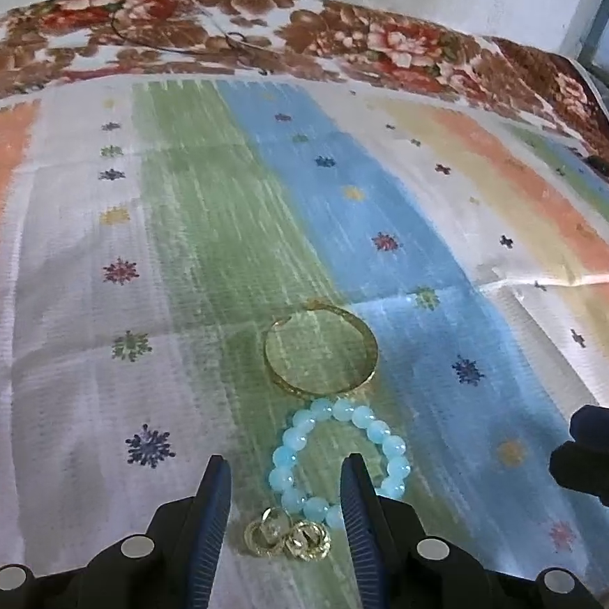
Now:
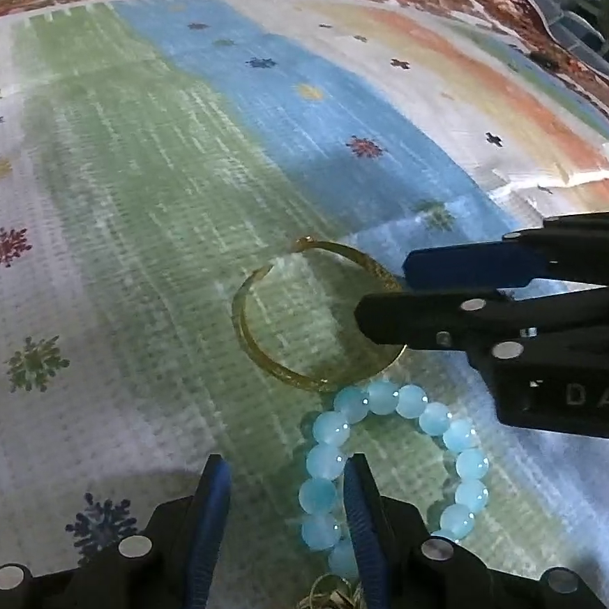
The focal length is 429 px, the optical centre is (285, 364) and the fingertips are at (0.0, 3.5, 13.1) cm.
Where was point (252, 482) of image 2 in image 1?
[247, 441]
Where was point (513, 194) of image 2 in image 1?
[504, 288]
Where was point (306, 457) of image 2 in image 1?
[283, 434]
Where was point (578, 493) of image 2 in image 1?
[487, 512]
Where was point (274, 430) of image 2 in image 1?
[269, 415]
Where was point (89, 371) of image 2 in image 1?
[163, 357]
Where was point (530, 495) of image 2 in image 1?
[443, 503]
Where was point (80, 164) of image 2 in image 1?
[178, 225]
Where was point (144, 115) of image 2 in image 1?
[228, 196]
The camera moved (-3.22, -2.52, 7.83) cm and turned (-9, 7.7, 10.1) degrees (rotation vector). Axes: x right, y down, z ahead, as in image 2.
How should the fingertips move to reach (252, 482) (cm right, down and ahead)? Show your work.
Match in image 1: (247, 441)
Lens distortion: small
Without the rotation = (247, 441) rotated by (9, -7.7, -10.1) degrees = (198, 384)
Disparity in y = 384 − 482 = -98 px
Pixels from centre = 384 − 364 = 20 px
Depth = (focal length × move down − pixels from centre × move ahead) / disparity = (429 × (-2.52) − 20 × 7.83) / (-98) = (-1081.08 − 156.6) / (-98) = -1237.68 / (-98) = 12.6 cm
Right of the camera = (x − centre x) × depth / focal length = (252 − 285) × 12.6 / 429 = -1.0 cm
Down from the camera = (y − centre y) × depth / focal length = (482 − 364) × 12.6 / 429 = 3.5 cm
From the fingertips = (right, down, depth) − fingertips = (-1.0, 3.5, 12.6) − (0.0, 3.5, 13.1) = (-1.0, 0.0, -0.5) cm
Between the fingers? yes
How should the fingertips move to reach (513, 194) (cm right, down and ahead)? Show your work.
Match in image 1: (504, 288)
Lens distortion: too large to triangulate
Estimated depth ≈ 23.3 cm
Right of the camera ≈ 14.8 cm
Down from the camera ≈ -11.0 cm
From the fingertips = (right, down, depth) − fingertips = (14.8, -11.0, 23.3) − (0.0, 3.5, 13.1) = (14.8, -14.5, 10.2) cm
Between the fingers? no
